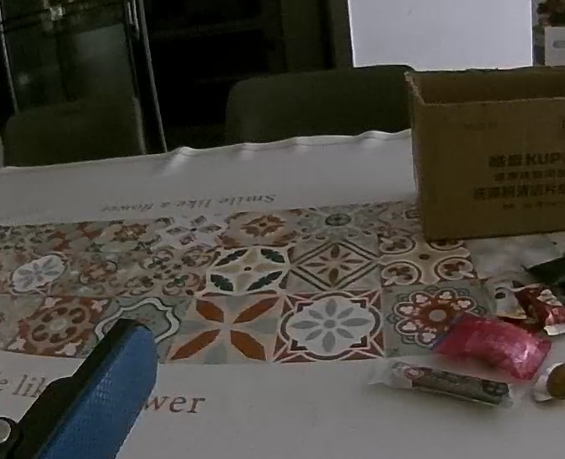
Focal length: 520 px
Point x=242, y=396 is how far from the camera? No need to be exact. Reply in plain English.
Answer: By my estimate, point x=242, y=396 is 0.4 metres from the camera.
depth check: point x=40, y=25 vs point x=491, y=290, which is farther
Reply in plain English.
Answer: Of point x=40, y=25 and point x=491, y=290, the more distant from the viewpoint is point x=40, y=25.
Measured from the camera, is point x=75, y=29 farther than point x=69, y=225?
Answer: yes
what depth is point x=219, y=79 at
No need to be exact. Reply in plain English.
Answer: From the viewpoint of this photo, point x=219, y=79 is 1.8 metres away.
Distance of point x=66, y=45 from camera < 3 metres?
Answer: yes
